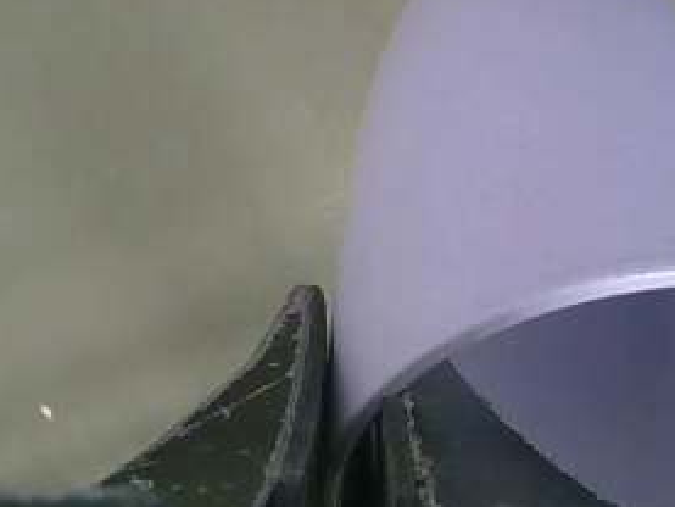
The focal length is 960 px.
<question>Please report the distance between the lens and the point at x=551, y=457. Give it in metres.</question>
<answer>0.157m, roughly.</answer>
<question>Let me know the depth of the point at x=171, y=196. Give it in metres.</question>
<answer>Somewhere near 0.338m.</answer>
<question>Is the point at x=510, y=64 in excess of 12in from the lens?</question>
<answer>no</answer>
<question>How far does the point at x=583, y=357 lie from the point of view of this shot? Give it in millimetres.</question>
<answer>168mm from the camera.</answer>
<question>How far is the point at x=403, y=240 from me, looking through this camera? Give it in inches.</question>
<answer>4.5in or so.</answer>
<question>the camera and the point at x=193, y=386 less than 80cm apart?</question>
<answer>yes</answer>
